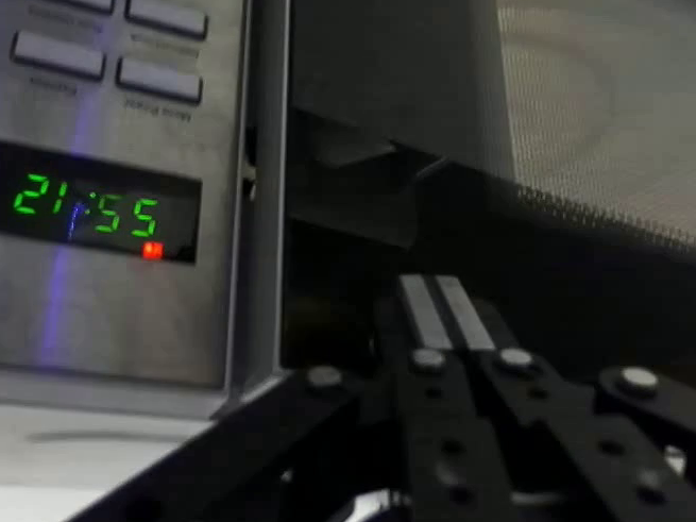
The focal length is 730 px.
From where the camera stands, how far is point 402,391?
115 mm

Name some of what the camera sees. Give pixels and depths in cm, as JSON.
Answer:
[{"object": "control panel", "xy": [105, 312], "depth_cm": 16.9}, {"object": "display", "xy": [85, 205], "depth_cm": 17.5}, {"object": "black door", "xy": [382, 46], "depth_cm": 21.0}]

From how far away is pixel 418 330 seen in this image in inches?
5.52

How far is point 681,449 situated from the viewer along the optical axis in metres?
0.115

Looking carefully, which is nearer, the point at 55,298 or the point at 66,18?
the point at 55,298

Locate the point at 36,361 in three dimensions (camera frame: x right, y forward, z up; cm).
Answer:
(-7.0, 15.9, -2.3)

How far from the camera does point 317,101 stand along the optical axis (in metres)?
0.190

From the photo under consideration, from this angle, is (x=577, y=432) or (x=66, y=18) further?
(x=66, y=18)

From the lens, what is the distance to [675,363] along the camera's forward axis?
23.0 cm

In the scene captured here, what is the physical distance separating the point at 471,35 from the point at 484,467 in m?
0.169

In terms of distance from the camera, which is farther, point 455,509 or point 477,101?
point 477,101

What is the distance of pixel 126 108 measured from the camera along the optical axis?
189 millimetres

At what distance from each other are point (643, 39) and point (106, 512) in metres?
0.262

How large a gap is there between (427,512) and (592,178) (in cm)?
17.7

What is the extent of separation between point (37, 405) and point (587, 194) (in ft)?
0.565

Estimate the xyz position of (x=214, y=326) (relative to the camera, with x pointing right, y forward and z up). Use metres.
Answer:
(-0.034, 0.180, -0.016)

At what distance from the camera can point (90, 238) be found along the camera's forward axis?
173 mm

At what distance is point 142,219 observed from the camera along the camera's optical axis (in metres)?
0.181
